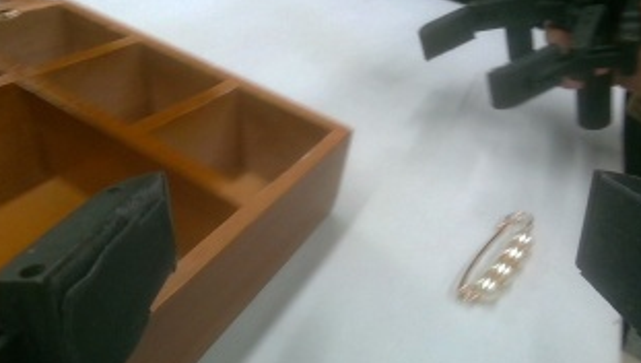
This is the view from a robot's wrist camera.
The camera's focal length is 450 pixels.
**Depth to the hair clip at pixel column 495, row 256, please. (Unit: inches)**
9.0 inches

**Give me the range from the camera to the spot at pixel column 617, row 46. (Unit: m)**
0.227 metres

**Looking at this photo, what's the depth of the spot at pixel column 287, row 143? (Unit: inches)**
8.5 inches

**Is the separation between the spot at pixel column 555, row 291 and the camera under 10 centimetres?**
nope

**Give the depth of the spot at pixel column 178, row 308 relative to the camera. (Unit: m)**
0.130 metres

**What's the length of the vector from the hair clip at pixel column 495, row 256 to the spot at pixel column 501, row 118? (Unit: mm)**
154 millimetres

